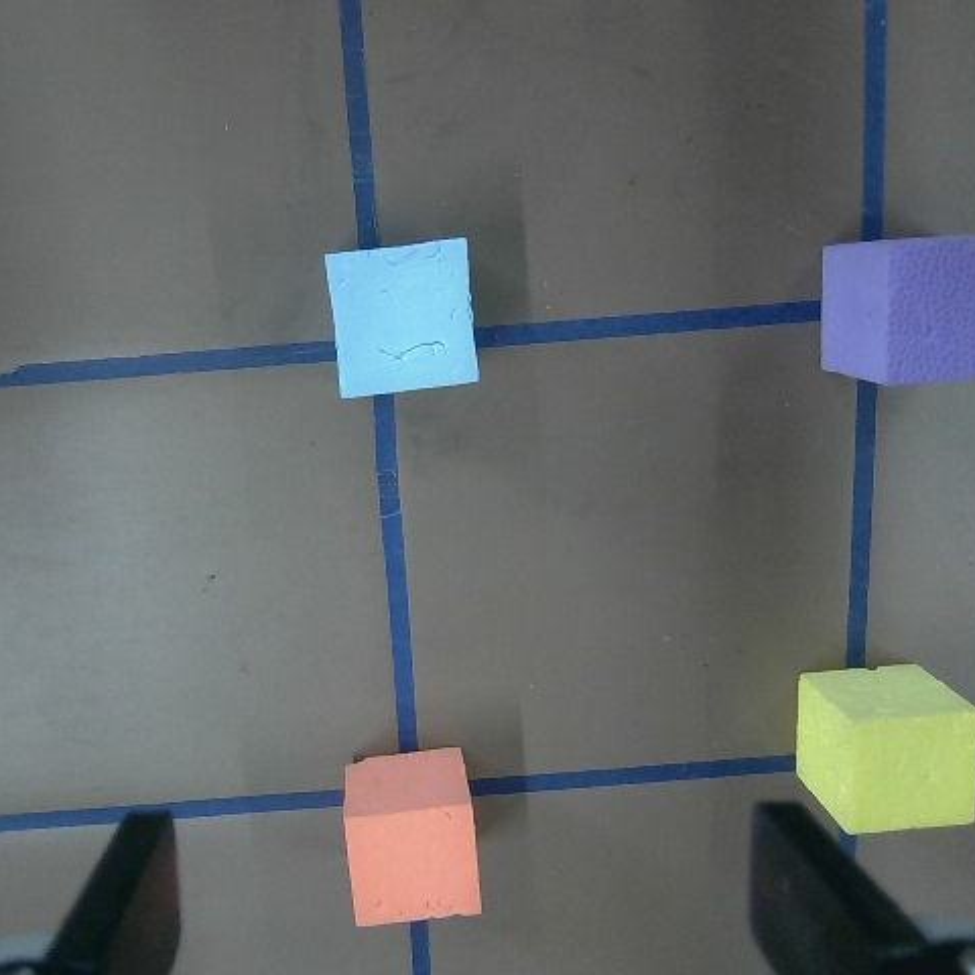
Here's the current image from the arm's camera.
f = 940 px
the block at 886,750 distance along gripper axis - 27 centimetres
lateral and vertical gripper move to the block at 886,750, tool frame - right: 22 centimetres; down: 10 centimetres
